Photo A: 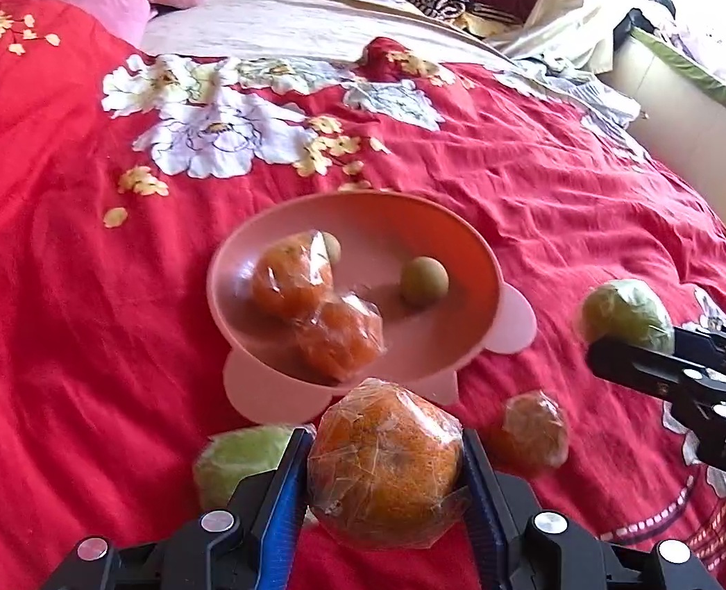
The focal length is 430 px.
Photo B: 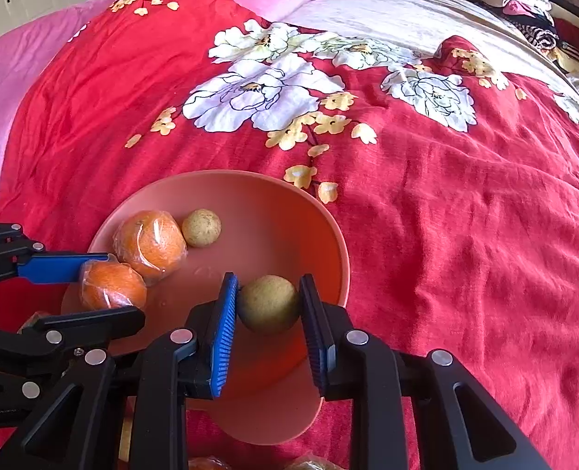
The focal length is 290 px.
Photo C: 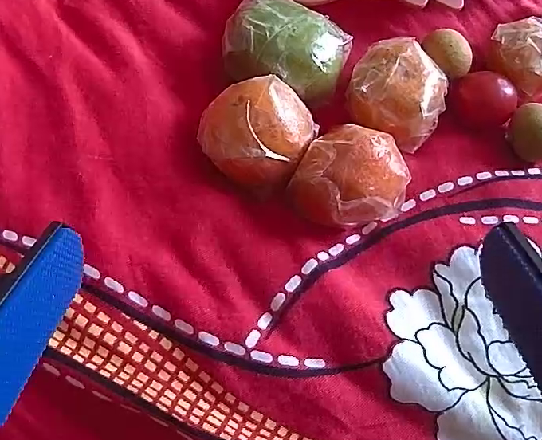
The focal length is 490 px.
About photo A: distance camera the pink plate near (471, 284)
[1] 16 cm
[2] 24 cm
2

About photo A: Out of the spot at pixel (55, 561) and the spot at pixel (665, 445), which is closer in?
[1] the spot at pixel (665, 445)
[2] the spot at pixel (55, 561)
2

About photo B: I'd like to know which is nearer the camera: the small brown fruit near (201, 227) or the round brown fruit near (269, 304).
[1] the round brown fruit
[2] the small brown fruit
1

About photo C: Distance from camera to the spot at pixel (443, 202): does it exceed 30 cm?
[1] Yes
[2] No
2

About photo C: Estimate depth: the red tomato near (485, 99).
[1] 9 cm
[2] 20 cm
2

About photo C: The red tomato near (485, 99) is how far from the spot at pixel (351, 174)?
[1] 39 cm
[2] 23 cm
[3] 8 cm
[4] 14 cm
3

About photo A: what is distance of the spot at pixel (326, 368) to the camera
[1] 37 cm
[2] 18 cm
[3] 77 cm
2

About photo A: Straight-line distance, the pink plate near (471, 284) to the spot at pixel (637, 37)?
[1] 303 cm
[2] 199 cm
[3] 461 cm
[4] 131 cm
2

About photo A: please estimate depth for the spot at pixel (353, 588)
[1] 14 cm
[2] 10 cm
1

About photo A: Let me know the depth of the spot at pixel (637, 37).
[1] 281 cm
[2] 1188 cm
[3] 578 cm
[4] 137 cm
4

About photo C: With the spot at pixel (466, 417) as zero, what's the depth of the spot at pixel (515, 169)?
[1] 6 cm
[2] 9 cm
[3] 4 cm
3

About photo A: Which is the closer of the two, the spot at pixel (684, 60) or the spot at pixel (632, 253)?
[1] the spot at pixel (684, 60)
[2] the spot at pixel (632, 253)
2

